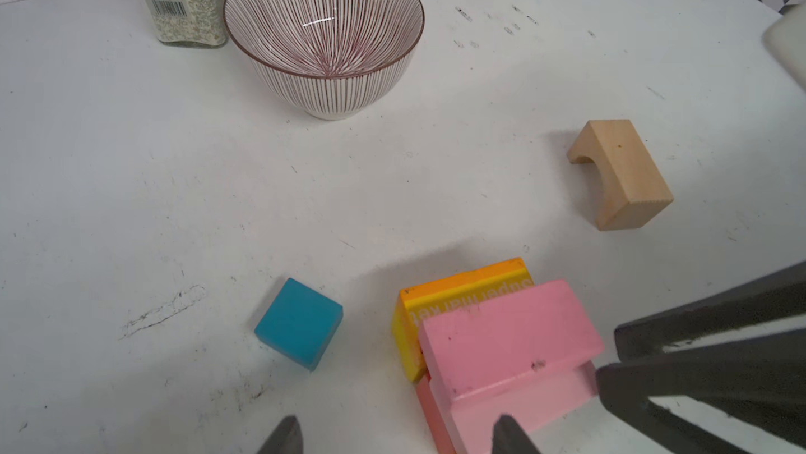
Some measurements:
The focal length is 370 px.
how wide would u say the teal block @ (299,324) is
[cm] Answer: About 3.2 centimetres.
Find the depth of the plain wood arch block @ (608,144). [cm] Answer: About 22.9 centimetres.
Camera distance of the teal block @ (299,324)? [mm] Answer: About 174 millimetres.
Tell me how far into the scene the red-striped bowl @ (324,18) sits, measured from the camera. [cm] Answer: About 26.8 centimetres.
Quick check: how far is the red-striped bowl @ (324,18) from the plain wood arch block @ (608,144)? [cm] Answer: About 20.5 centimetres.
